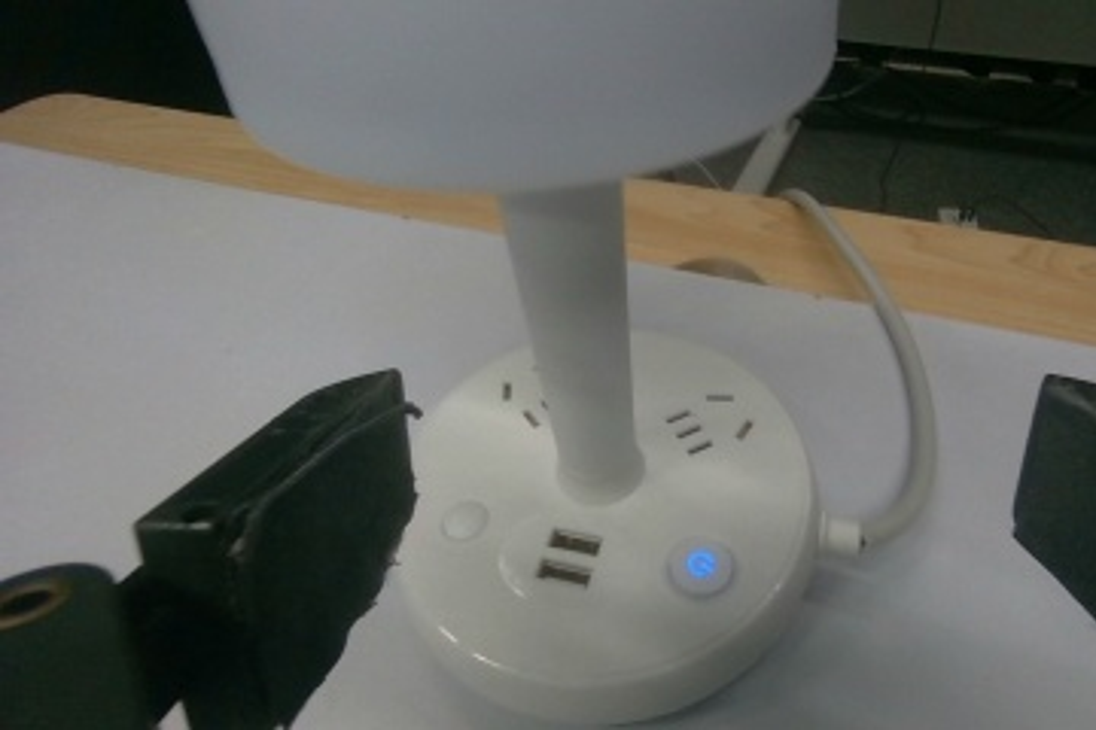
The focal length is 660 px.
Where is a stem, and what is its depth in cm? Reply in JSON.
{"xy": [573, 348], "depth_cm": 13.9}
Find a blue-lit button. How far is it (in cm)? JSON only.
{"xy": [695, 567], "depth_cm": 16.1}
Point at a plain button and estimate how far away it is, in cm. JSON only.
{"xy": [464, 518], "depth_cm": 17.5}
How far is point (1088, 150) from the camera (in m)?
1.591
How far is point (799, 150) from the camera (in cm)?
163.7
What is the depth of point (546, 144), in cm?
7.1
